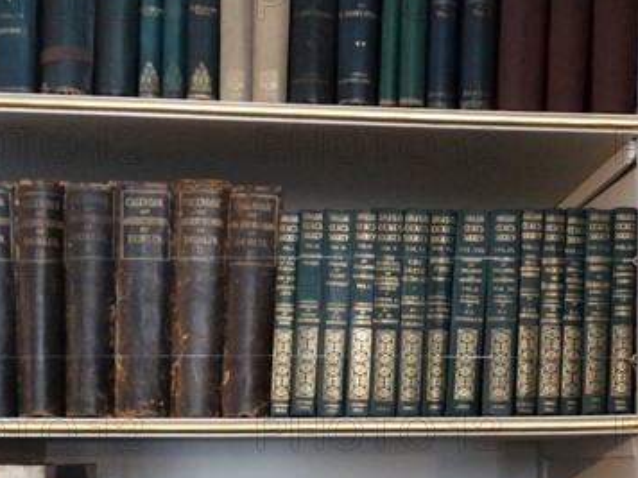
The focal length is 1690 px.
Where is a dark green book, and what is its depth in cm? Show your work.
Position in the image: (502, 314)
Edges: (497, 414), (506, 210)
Size in the image = sqrt((506 - 497)**2 + (414 - 210)**2) = 204 px
Physical size ~ 22.8 cm
Distance from the camera = focal length * physical size / size in the image = 1690 * 22.8 / 204 = 188.9 cm
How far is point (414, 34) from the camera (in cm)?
189.3
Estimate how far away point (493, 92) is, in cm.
190.2
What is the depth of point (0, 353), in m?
1.860
